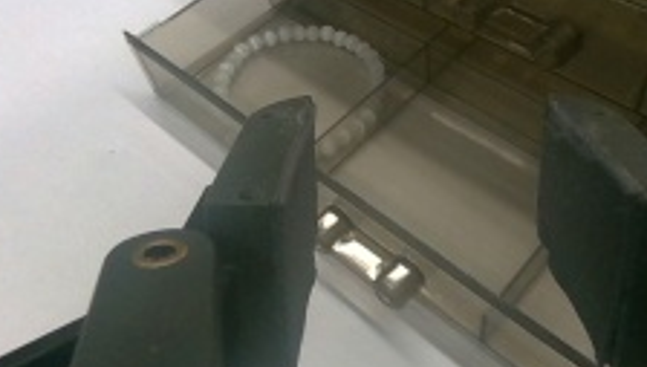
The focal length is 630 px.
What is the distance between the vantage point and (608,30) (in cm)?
14.7

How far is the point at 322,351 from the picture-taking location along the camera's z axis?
0.562ft

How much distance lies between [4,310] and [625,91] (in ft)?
0.60

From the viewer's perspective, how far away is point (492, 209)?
0.624 ft

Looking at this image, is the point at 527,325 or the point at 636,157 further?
the point at 527,325

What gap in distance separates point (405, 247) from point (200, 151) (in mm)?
94

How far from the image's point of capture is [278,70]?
0.24m

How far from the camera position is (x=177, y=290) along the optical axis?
68 millimetres

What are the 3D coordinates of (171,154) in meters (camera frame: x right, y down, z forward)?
(-0.051, -0.010, 0.221)

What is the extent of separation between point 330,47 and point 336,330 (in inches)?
4.45

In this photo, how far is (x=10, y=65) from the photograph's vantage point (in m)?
0.26

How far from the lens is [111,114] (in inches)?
9.32

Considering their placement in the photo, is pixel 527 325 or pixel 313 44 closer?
pixel 527 325

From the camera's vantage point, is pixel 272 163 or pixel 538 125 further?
pixel 538 125

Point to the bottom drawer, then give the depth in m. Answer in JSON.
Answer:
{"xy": [408, 151], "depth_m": 0.207}

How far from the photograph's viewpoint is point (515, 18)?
0.16m

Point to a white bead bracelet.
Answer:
(301, 59)

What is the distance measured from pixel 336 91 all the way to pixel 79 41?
11.4 cm

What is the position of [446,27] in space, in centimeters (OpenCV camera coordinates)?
(4.1, -5.2, 20.5)
